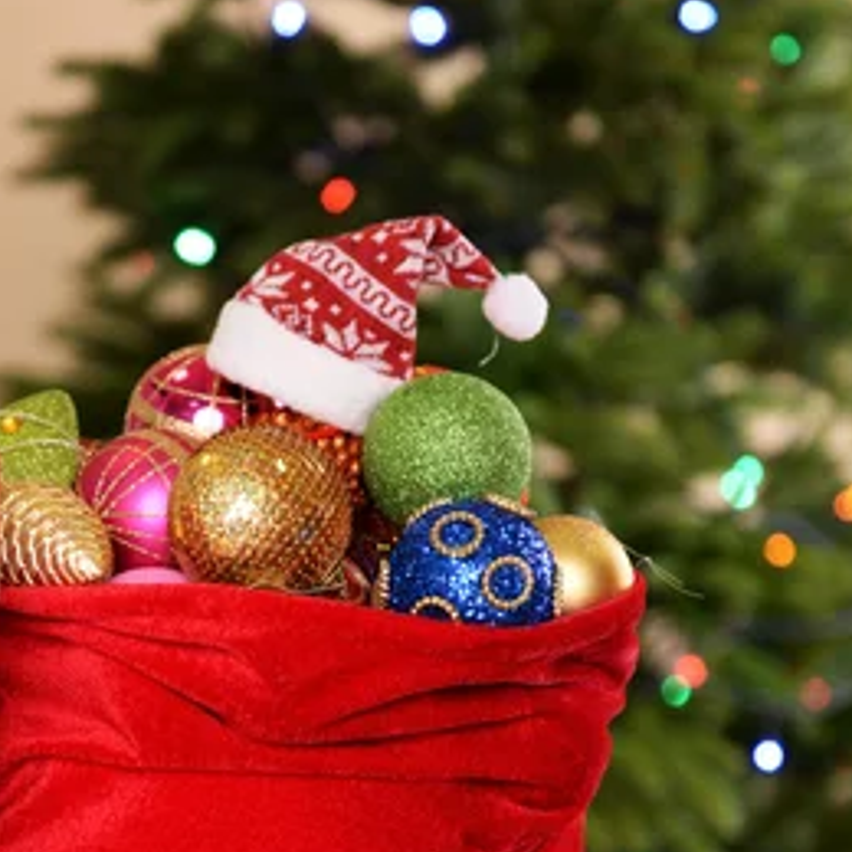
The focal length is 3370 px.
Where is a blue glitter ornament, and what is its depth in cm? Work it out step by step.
Pixel: (470, 568)
Opposite edges: (385, 565), (552, 571)
Apparent span = sqrt((552 - 385)^2 + (571 - 565)^2) = 167 px
Physical span ≈ 6.3 cm
Distance = focal length * physical span / apparent span = 3370 * 6.3 / 167 = 127.1 cm
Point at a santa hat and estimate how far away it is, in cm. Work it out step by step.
Pixel: (355, 316)
Opposite edges: (211, 362), (529, 280)
Apparent span = sqrt((529 - 211)^2 + (362 - 280)^2) = 328 px
Physical span ≈ 13.2 cm
Distance = focal length * physical span / apparent span = 3370 * 13.2 / 328 = 135.6 cm
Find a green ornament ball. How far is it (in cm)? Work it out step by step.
Pixel: (444, 447)
Opposite edges: (365, 463), (525, 430)
Apparent span = sqrt((525 - 365)^2 + (463 - 430)^2) = 163 px
Physical span ≈ 6.4 cm
Distance = focal length * physical span / apparent span = 3370 * 6.4 / 163 = 132.3 cm
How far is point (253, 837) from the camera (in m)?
1.269
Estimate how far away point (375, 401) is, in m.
1.358
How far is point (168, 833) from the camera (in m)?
1.268
